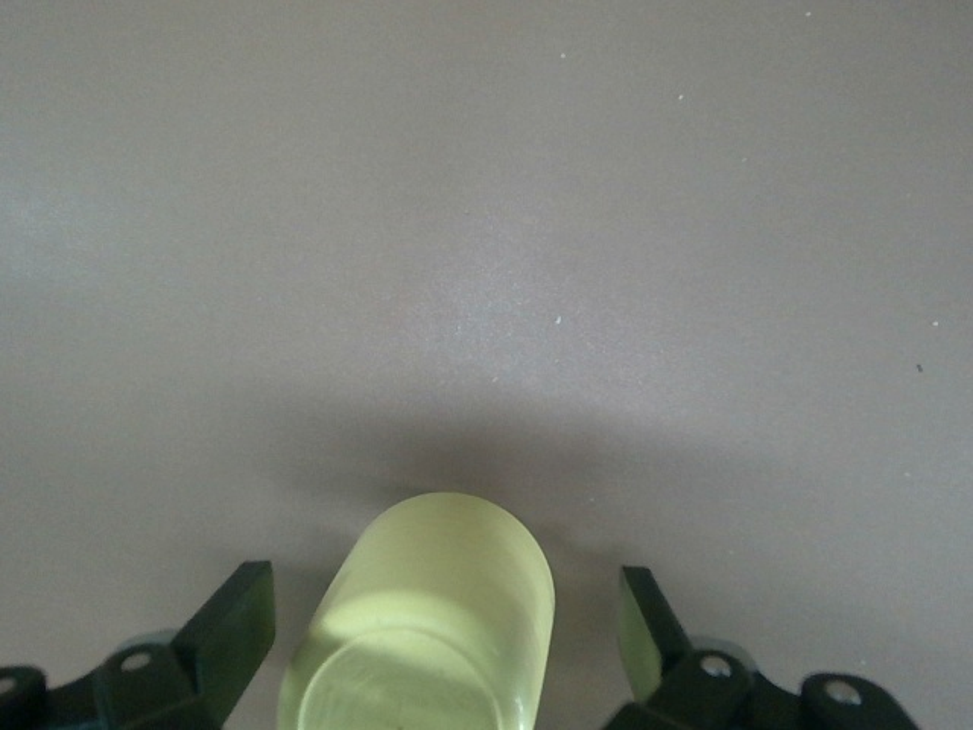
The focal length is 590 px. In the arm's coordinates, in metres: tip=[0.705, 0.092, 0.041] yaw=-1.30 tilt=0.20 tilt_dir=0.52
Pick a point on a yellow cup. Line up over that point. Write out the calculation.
Yellow cup: pixel (426, 631)
Spot straight below the gripper: (451, 581)
Offset right in the image ≈ -0.001 m
Offset up in the image ≈ 0.001 m
Image right, in the arm's axes = (cos(yaw), sin(yaw)) = (cos(-1.30), sin(-1.30)) = (0.267, -0.964)
Image up, in the arm's axes = (-sin(yaw), cos(yaw)) = (0.964, 0.267)
Move = offset right × image right + offset up × image up = -0.001 × (0.267, -0.964) + 0.001 × (0.964, 0.267) = (0.001, 0.001) m
Target = tip + move = (0.705, 0.092) + (0.001, 0.001) = (0.706, 0.093) m
Length of the move = √(0.001² + 0.001²) = 0.001 m
Lined up to begin with (within 0.02 m)? 0.001 < 0.02, so yes
